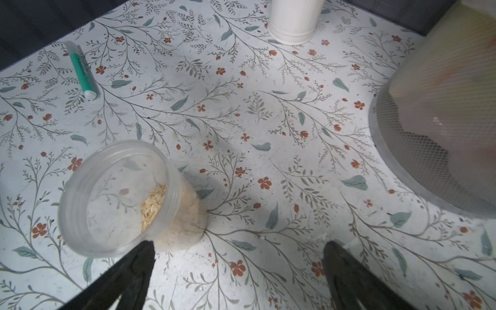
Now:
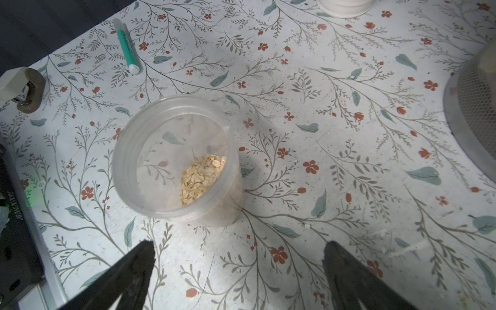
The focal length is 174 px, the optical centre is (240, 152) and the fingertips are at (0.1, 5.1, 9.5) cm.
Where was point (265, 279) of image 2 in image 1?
[225, 293]
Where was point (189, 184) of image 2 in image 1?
[148, 214]
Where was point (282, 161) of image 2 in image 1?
[239, 179]
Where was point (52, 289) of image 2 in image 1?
out of view
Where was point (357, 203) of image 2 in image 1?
[303, 213]
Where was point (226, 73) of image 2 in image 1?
[186, 97]
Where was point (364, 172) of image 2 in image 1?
[309, 184]
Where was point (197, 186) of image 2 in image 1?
[155, 214]
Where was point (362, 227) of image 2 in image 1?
[307, 234]
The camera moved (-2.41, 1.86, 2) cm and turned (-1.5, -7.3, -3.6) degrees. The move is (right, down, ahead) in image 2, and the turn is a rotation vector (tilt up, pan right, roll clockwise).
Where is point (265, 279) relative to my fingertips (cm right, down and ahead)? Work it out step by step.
Match in image 1: (225, 293)
Lens distortion: small
Corrected for the turn = (225, 293) rotated by (1.5, 7.3, 3.6) degrees = (239, 284)
Shift in x = 239 - 265 = -26 px
Pixels from centre = 239 - 240 = -1 px
Depth = (focal length × move right - pixels from centre × move ahead) / shift = (174 × (-2.41) - (-1) × 2) / (-26) = (-419.34 - (-2)) / (-26) = -417.34 / (-26) = 16.1 cm
Right of the camera ≈ 2.3 cm
Down from the camera ≈ 11.0 cm
From the fingertips = (right, down, depth) - fingertips = (2.3, 11.0, 16.1) - (0.1, 5.1, 9.5) = (2.2, 5.9, 6.6) cm
Between the fingers? no
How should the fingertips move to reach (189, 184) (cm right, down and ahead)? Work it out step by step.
Match in image 1: (148, 214)
Lens distortion: small
Corrected for the turn = (148, 214) rotated by (1.5, 7.3, 3.6) degrees = (172, 201)
Shift in x = 172 - 189 = -17 px
Pixels from centre = 172 - 240 = -68 px
Depth = (focal length × move right - pixels from centre × move ahead) / shift = (174 × (-2.41) - (-68) × 2) / (-17) = (-419.34 - (-136)) / (-17) = -283.34 / (-17) = 16.7 cm
Right of the camera ≈ -4.9 cm
Down from the camera ≈ 2.8 cm
From the fingertips = (right, down, depth) - fingertips = (-4.9, 2.8, 16.7) - (0.1, 5.1, 9.5) = (-5.0, -2.3, 7.2) cm
Between the fingers? no
